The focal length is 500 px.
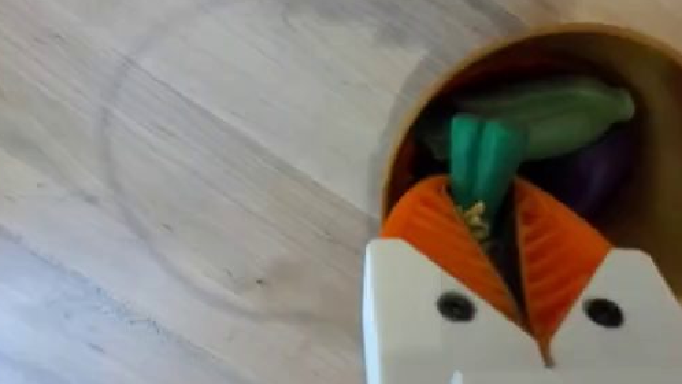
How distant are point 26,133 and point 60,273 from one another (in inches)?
3.60

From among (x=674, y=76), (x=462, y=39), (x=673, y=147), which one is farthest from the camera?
(x=462, y=39)

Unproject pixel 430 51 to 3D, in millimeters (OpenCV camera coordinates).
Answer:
(52, -81, 287)

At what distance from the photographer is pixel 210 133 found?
1.003ft

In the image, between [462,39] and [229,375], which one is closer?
[462,39]

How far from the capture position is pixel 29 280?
1.086 ft

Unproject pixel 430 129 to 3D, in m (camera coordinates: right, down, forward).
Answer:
(0.043, -0.030, 0.237)

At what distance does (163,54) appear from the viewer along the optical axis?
30.0 cm

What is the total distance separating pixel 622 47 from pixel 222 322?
0.268 meters

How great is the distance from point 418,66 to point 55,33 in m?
0.217

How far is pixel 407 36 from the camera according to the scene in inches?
11.28

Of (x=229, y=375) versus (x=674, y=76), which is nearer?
(x=674, y=76)

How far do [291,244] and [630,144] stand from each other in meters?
0.196

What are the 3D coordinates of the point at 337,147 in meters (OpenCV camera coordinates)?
(-0.002, -0.027, 0.300)

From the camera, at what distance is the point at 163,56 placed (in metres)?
0.300

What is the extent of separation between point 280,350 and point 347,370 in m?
0.045

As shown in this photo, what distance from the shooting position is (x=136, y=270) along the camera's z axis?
32.3 cm

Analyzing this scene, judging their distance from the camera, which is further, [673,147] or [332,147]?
[332,147]

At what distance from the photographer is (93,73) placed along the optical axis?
30.5 cm

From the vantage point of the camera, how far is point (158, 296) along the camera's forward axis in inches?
12.78

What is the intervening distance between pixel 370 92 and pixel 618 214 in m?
0.151

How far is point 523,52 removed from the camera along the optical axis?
0.227 metres

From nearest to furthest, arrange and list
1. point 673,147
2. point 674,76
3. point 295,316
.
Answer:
point 674,76 < point 673,147 < point 295,316
